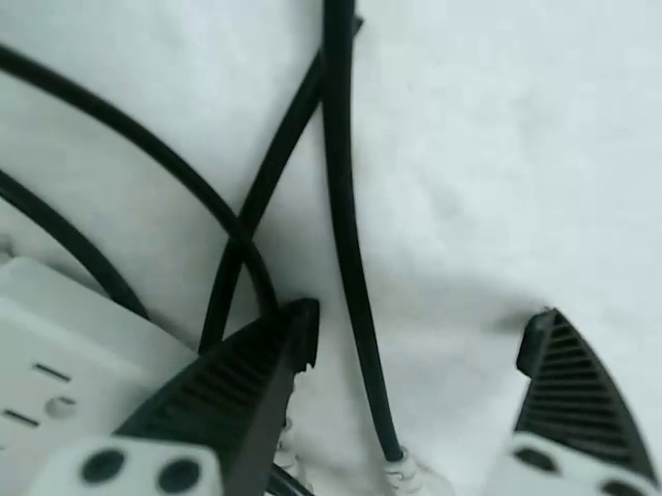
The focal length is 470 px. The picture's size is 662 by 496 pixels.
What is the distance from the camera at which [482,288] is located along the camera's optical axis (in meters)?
0.11

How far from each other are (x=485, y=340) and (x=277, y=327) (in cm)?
5.4

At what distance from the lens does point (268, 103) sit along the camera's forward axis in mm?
89

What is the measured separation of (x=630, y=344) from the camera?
0.399 ft

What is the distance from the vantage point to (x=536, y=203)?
10.0 centimetres

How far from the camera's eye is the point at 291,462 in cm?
14.8

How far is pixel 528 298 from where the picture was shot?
11.4cm

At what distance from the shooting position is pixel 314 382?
131 millimetres

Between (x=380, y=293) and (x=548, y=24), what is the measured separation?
0.214 ft

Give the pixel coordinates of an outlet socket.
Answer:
(41, 362)

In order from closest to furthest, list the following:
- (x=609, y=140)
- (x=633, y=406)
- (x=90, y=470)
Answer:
(x=90, y=470) → (x=609, y=140) → (x=633, y=406)

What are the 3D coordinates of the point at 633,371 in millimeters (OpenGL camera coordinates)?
(79, -33, -127)

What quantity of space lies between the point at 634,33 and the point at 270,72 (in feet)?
0.21

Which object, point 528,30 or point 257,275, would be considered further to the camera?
point 257,275

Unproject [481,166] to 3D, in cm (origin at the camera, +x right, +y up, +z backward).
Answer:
(2.9, 1.7, -9.5)

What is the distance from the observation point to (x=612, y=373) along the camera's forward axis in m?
0.13

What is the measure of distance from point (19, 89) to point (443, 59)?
79 millimetres

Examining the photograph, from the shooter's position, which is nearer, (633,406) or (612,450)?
(612,450)
